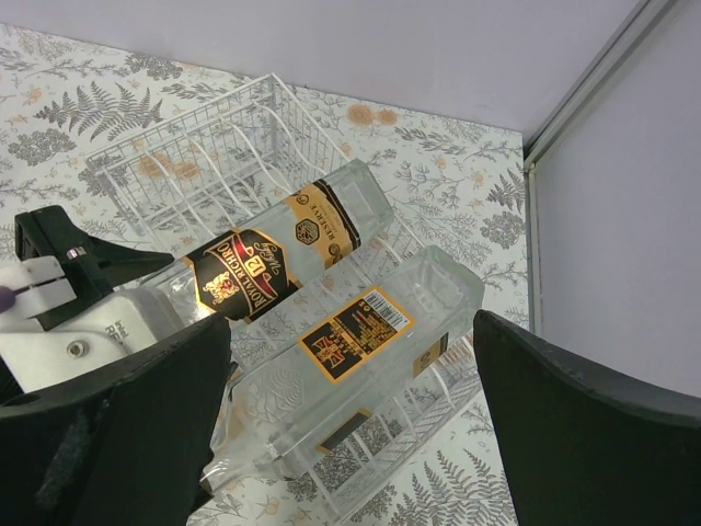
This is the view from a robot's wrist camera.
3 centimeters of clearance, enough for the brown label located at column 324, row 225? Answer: no
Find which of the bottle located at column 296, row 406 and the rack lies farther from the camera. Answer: The rack is the more distant one.
